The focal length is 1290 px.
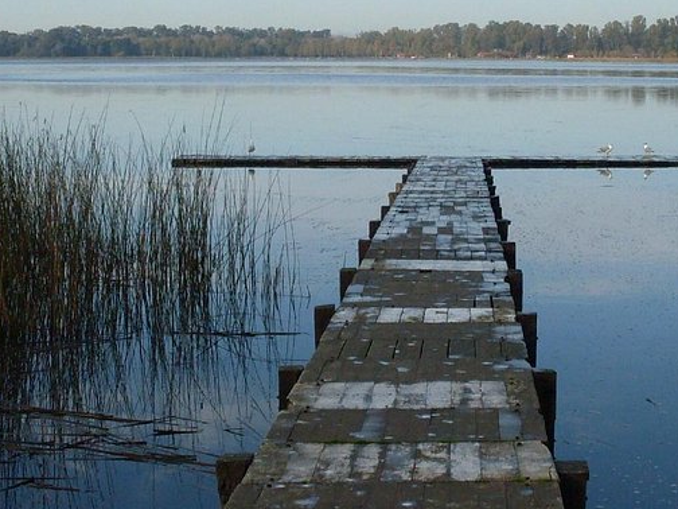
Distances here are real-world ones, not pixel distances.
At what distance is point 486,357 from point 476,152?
12.8 metres

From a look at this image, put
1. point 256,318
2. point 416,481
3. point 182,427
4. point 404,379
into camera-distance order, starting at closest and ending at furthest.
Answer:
point 416,481 → point 404,379 → point 182,427 → point 256,318

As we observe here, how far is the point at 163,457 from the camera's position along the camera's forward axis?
19.7 feet

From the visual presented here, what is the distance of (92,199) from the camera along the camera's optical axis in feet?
27.4

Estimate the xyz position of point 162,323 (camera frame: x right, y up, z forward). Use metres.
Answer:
(-1.11, -0.43, 8.29)

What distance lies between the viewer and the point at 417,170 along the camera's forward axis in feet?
42.6

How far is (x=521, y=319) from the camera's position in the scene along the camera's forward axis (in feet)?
18.4

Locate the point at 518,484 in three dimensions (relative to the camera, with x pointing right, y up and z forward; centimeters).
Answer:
(49, -62, 353)

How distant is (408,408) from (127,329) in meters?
4.19

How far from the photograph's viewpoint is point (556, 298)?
9.22m

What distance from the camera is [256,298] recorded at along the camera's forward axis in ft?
29.8

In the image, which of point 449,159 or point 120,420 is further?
point 449,159

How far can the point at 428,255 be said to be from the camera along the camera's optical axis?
741 cm

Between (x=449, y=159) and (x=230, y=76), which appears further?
(x=230, y=76)

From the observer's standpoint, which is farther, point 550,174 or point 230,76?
point 230,76

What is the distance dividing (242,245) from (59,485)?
429 centimetres

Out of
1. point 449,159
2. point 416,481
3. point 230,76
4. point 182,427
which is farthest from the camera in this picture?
point 230,76

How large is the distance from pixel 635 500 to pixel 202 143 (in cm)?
1410

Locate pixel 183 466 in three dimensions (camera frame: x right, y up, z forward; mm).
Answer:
(-687, -937, 5867)

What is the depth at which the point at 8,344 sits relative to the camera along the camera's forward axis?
304 inches

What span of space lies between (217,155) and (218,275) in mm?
6547

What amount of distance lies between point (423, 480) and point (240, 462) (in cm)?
52

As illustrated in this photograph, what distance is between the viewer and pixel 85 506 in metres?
5.32
